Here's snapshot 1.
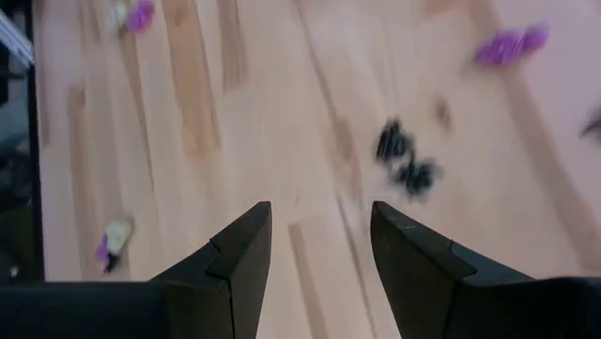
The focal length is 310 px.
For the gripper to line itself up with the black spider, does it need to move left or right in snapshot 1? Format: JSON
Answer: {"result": "right"}
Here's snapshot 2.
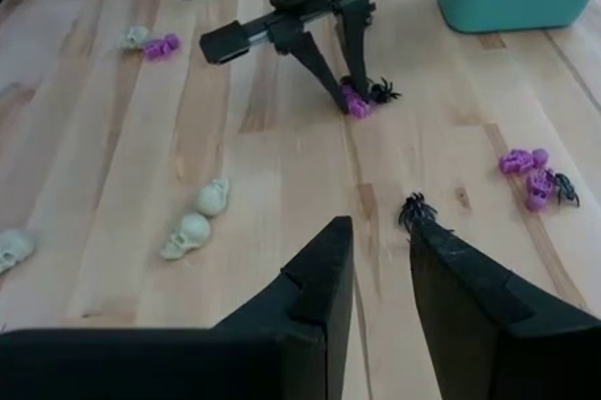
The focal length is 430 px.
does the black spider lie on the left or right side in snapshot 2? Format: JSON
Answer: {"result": "right"}
